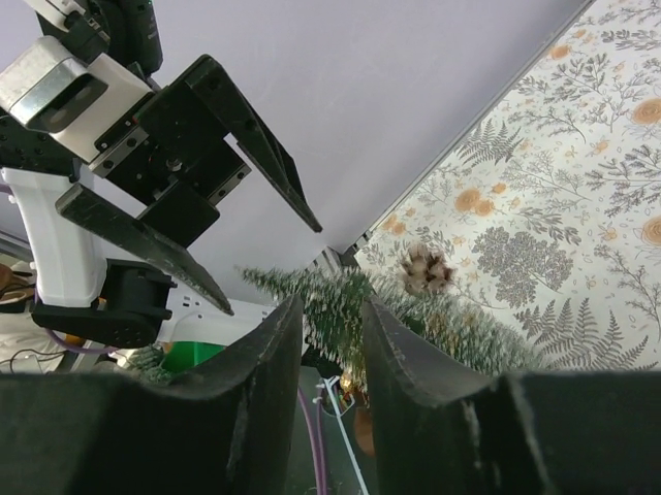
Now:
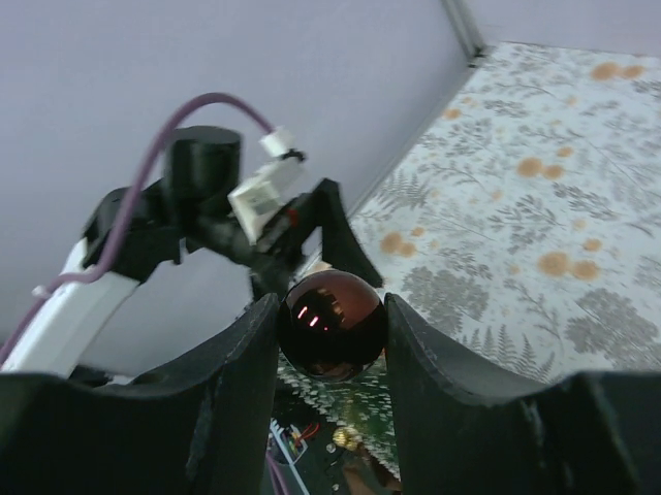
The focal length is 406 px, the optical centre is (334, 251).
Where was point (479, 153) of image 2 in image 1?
[587, 96]
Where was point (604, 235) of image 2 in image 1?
out of view
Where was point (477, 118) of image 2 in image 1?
[591, 54]
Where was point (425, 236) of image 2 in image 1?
[506, 194]
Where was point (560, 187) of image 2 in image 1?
out of view
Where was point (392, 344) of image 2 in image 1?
on the gripper
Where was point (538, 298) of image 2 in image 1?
[637, 270]
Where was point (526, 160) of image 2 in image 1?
[647, 102]
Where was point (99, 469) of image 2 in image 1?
on the gripper
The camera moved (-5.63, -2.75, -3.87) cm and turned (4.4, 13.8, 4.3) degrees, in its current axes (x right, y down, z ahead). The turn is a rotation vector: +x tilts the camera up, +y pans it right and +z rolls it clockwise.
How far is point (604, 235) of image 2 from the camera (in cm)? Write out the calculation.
In image 1: out of view, so can't triangulate
Depth ≈ 54.6 cm
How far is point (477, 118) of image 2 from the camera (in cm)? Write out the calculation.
In image 1: (591, 54)
Lens distortion: small
With the camera's turn undone = (591, 54) rotated by (-4.4, -13.8, -4.3) degrees = (453, 97)
Disparity in x = 453 - 477 = -24 px
Pixels from centre = 453 - 334 = 119 px
Depth = (focal length × move right - pixels from centre × move ahead) / disparity = (406 × (-5.63) - 119 × (-3.87)) / (-24) = (-2285.78 - (-460.53)) / (-24) = -1825.25 / (-24) = 76.1 cm
